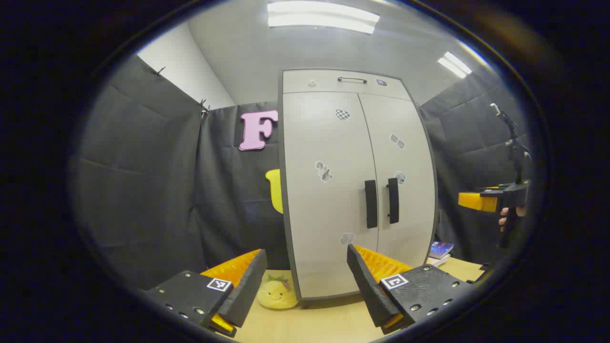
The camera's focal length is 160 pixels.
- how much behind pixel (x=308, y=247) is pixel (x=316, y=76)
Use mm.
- It's 73 mm farther away.
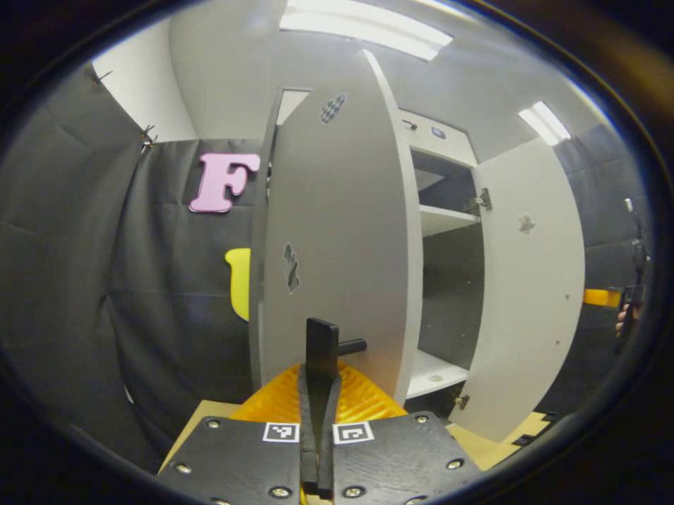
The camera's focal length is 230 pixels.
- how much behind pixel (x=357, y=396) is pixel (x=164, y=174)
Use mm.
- It's 499 mm farther away.
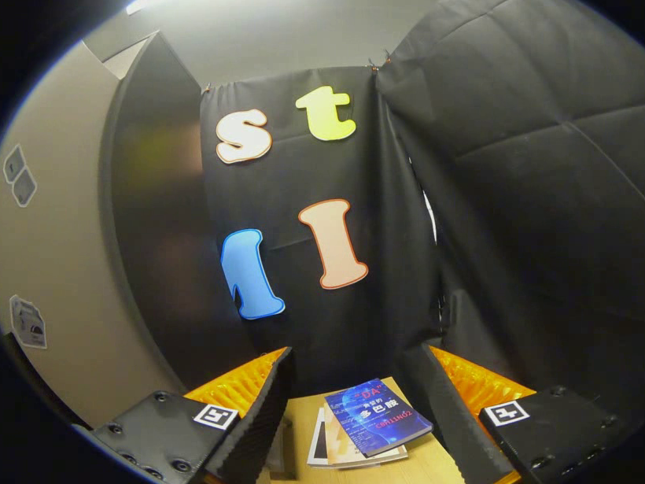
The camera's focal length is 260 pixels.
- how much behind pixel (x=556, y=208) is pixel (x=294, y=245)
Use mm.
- It's 502 mm farther away.
